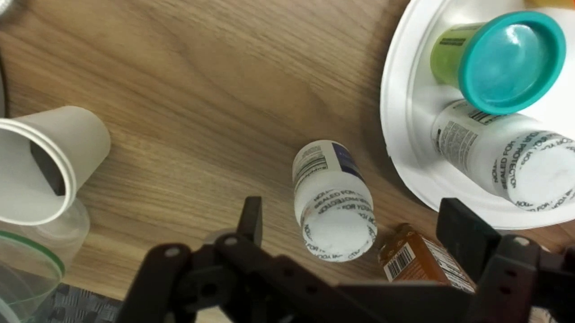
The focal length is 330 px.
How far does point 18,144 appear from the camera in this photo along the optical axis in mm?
186

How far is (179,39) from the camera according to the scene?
209 mm

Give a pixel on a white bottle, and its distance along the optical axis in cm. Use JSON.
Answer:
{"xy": [332, 202], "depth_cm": 17.1}

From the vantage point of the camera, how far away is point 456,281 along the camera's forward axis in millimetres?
220

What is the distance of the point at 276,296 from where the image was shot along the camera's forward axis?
85 millimetres

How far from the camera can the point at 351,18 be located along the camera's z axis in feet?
0.674

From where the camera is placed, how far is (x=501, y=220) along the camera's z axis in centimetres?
24.5

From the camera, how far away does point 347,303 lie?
0.253 ft

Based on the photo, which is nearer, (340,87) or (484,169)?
(484,169)

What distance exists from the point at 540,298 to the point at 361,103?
14.9 centimetres

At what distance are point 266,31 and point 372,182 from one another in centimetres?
13.3

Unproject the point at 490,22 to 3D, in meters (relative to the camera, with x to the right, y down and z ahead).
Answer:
(0.098, -0.069, 0.160)

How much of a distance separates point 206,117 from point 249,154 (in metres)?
0.040

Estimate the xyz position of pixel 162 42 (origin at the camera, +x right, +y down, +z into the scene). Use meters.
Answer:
(-0.081, -0.077, 0.209)

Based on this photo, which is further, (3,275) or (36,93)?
(36,93)

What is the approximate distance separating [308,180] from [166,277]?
112mm

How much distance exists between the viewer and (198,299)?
11.2cm

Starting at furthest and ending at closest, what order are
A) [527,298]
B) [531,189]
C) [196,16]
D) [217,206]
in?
[217,206], [196,16], [531,189], [527,298]
